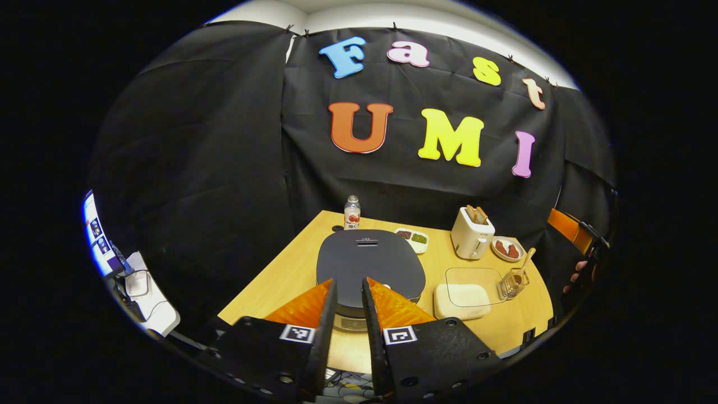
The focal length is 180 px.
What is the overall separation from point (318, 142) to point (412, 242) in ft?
2.348

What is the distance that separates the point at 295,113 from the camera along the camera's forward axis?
80.2cm

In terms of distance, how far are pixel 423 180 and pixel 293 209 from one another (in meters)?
0.768

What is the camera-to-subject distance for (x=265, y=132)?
2.412 feet

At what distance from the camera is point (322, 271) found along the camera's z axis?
11.98 inches

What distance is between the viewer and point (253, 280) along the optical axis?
44.1 centimetres

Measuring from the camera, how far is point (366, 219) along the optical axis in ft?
2.912

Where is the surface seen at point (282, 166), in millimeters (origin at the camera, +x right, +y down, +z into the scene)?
(-414, -237, 914)

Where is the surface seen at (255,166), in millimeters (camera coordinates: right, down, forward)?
(-491, -205, 743)

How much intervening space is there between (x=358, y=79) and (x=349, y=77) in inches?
1.96

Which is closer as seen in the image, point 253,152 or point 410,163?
point 253,152

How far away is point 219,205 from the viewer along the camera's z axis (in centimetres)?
60.9

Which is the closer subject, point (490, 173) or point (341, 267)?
point (341, 267)

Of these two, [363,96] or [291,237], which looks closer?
[363,96]

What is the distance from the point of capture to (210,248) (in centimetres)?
57.8

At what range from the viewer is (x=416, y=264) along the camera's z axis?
327mm

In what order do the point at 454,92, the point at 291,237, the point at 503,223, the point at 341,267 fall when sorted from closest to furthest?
the point at 341,267 < the point at 454,92 < the point at 503,223 < the point at 291,237

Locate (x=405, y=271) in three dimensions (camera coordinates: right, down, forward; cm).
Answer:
(9.1, 14.6, 30.8)

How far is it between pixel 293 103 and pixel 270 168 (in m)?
0.422

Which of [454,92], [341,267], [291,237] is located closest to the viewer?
[341,267]

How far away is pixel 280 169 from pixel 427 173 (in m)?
0.779

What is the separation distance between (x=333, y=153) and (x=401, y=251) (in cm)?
70.3

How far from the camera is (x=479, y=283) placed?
413 mm
